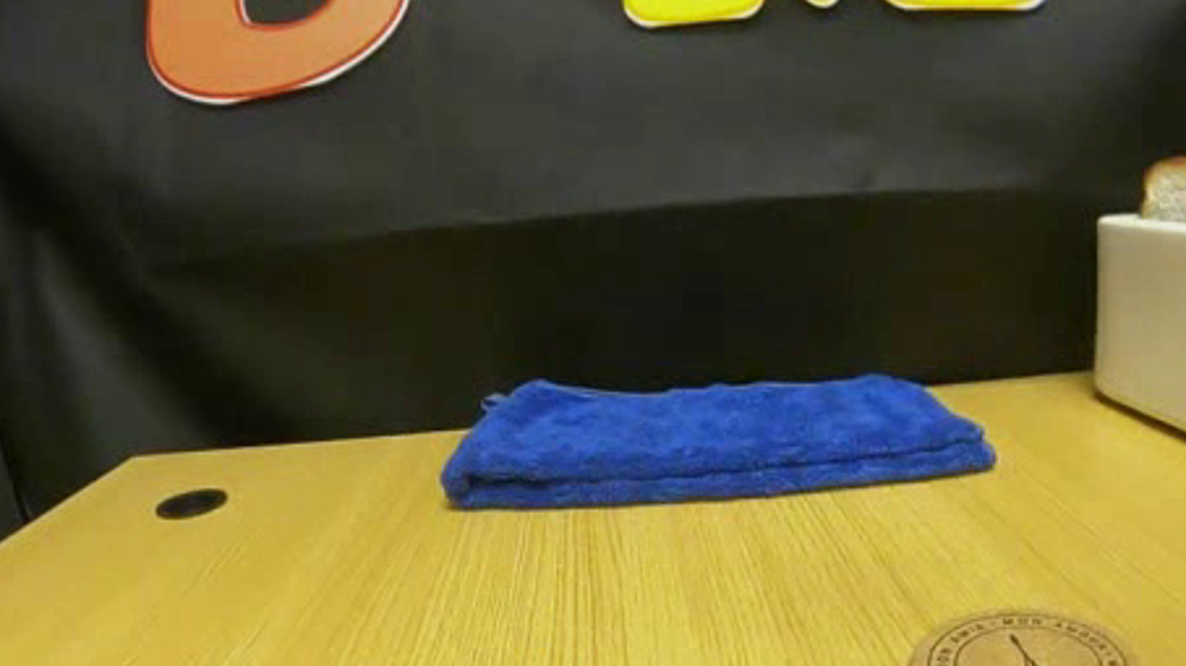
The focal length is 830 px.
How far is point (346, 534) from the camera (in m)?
0.466
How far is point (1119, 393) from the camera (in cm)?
49.5
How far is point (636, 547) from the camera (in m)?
0.409
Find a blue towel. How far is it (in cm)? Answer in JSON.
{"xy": [573, 447], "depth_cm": 50.2}
